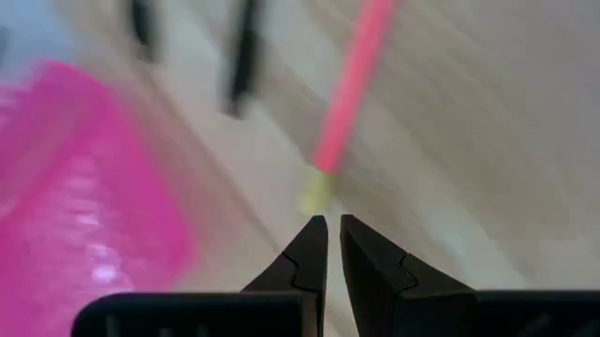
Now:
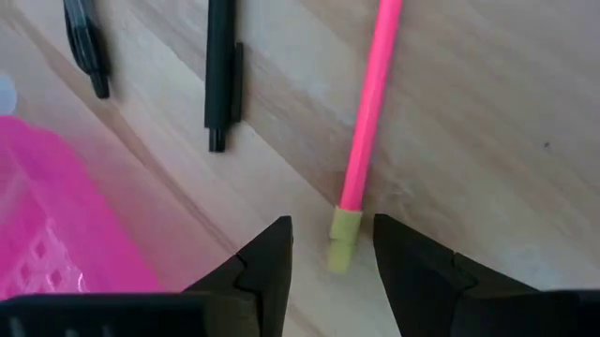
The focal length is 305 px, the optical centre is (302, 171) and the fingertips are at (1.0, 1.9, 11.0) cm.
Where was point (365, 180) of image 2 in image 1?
[338, 153]
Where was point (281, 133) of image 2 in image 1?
[283, 109]
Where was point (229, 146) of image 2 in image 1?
[240, 111]
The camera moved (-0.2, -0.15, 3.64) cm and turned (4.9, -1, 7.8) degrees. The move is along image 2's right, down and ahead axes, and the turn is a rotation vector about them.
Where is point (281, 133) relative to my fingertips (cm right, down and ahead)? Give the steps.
In image 1: (283, 109)
Lens distortion: small
Without the rotation = (283, 109) rotated by (-4.9, 1, -7.8) degrees = (282, 138)
Parallax in y = 138 - 133 = 5 px, too small to triangulate
Estimated depth ≈ 11.3 cm
Right of the camera = (x - centre x) * depth / focal length = (281 - 302) * 11.3 / 305 = -0.8 cm
Down from the camera = (y - centre y) * depth / focal length = (133 - 171) * 11.3 / 305 = -1.4 cm
From the fingertips = (right, down, depth) - fingertips = (-0.8, -1.4, 11.3) - (1.0, 1.9, 11.0) = (-1.8, -3.3, 0.3) cm
Is that point where the fingertips would close? no
